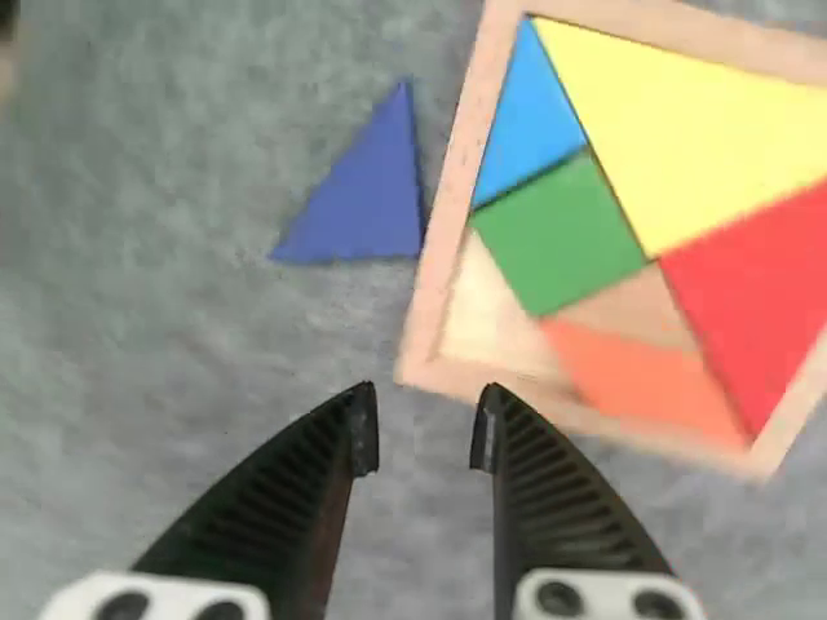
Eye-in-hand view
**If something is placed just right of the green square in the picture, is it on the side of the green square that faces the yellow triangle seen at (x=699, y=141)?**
Yes

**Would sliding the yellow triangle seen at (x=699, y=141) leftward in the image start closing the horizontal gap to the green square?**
Yes

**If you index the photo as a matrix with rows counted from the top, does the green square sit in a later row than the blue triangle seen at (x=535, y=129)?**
Yes

